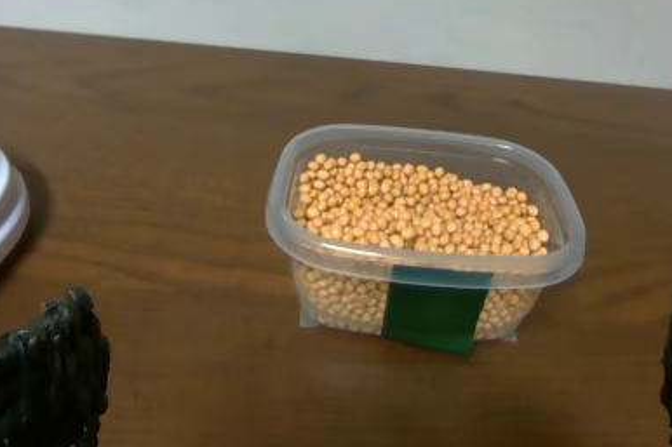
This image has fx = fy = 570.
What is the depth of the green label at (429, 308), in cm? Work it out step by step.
Real size ~ 4.6 cm
Edges: (385, 304), (479, 314)
Apparent size = sqrt((479 - 385)**2 + (314 - 304)**2) = 95 px
Depth = focal length * real size / apparent size = 570 * 4.6 / 95 = 27.6 cm
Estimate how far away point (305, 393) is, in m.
0.266
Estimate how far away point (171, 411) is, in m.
0.253
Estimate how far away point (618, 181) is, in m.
0.445
